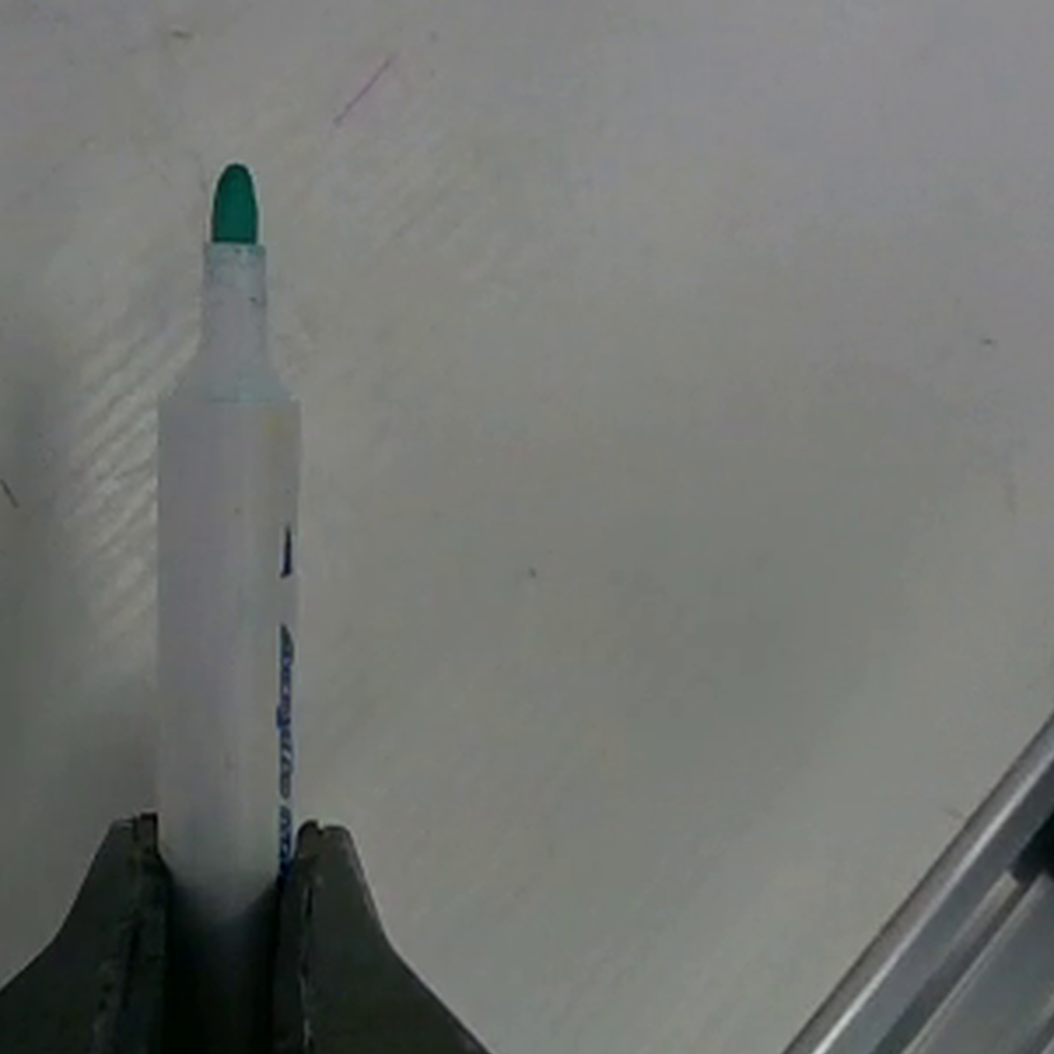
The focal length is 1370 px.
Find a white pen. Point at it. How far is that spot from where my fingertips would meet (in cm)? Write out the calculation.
Where the fingertips would meet: pixel (264, 842), depth ≈ 14.8 cm
White pen: pixel (229, 432), depth ≈ 11.3 cm
Forward = object depth - fingertip depth = 11.3 - 14.8 = -3.5 cm
Right of the fingertips ≈ -0.1 cm
Down from the fingertips ≈ -4.0 cm
Straight-line distance = √(forward² + right² + down²) = √((-3.5)² + (-0.1)² + (-4.0)²) = 5.3 cm
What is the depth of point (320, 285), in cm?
16.7
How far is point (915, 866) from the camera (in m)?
0.231
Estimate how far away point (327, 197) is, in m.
0.165
